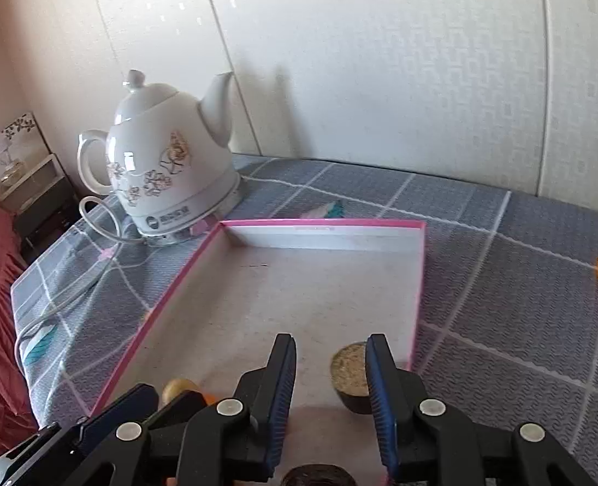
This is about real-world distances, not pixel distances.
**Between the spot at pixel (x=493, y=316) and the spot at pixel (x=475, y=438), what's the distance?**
Somewhere around 15.8 cm.

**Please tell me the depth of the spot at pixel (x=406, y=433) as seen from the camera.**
I'd estimate 6.8 cm.

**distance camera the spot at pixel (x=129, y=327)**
27.4 cm, roughly.

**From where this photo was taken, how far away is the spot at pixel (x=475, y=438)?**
Close to 6.0 cm.

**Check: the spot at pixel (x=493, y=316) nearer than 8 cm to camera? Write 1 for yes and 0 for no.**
0

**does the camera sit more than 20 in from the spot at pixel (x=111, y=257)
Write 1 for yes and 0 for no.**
0

